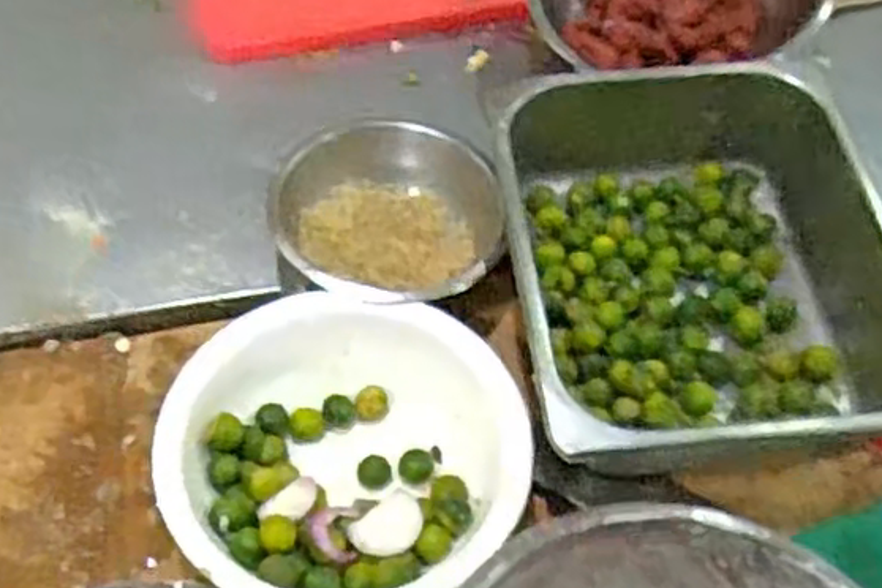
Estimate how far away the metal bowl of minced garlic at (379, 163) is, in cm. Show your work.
Edges: (266, 213), (504, 213)
Real size ~ 18.0 cm
Size in pixels = 504 - 266 = 238 px
Focal length ~ 1010 px
Distance = focal length * real size / size in pixels = 1010 * 18.0 / 238 = 76.4 cm
